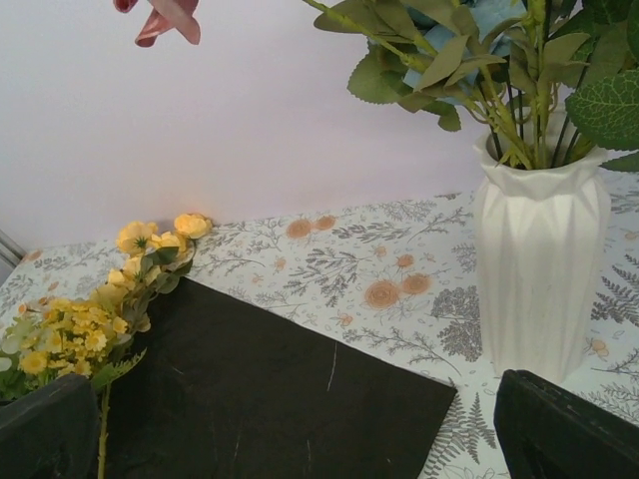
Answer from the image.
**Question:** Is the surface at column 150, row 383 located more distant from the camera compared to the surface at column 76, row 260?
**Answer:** no

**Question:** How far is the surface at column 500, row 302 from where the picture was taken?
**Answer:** The surface at column 500, row 302 sits about 32.7cm away.

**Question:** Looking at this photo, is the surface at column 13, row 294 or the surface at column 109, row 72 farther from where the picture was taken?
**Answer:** I'd go with the surface at column 13, row 294.

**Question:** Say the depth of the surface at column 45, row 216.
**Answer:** 75.1cm.

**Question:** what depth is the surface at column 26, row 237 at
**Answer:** The surface at column 26, row 237 sits about 80.7cm away.

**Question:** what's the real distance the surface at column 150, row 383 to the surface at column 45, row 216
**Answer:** The distance is about 43.7cm.

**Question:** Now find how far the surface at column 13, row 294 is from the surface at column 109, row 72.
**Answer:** Straight line: 48.2cm.

